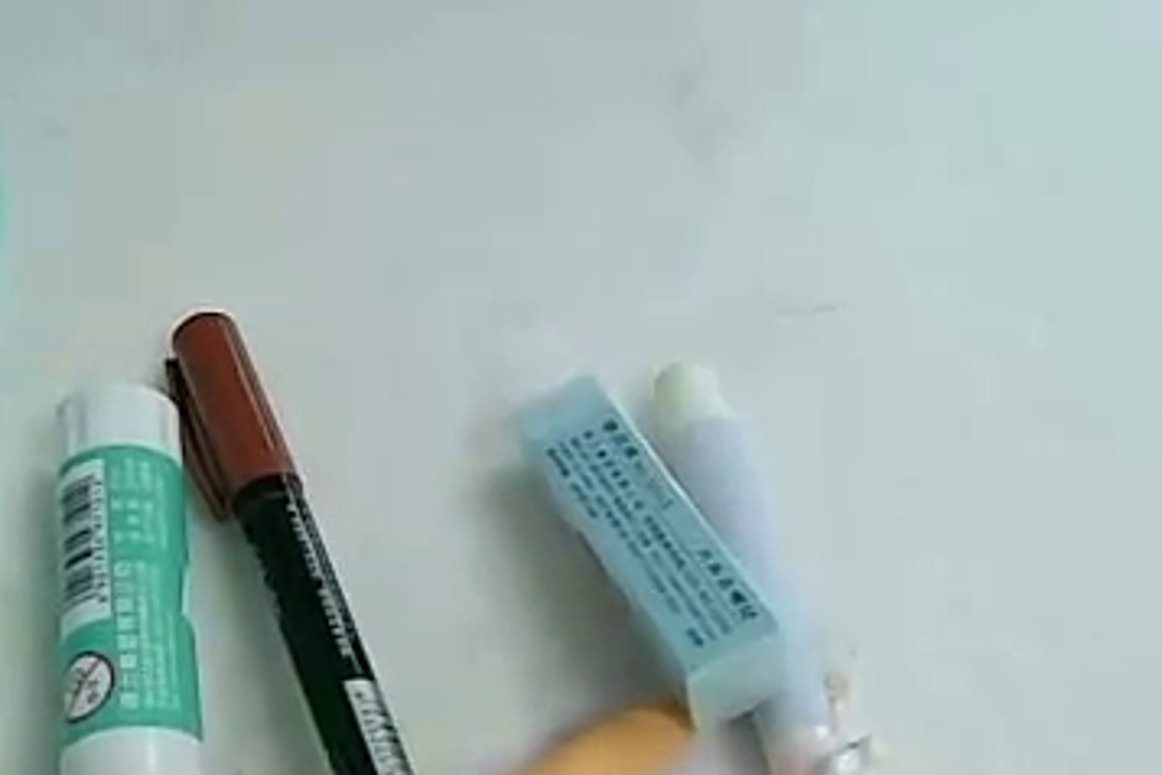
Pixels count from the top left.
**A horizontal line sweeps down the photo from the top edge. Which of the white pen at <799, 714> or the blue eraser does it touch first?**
the blue eraser

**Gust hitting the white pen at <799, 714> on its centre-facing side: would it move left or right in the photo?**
right

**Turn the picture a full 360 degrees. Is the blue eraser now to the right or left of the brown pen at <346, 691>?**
right

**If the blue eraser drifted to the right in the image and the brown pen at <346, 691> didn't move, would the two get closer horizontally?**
no

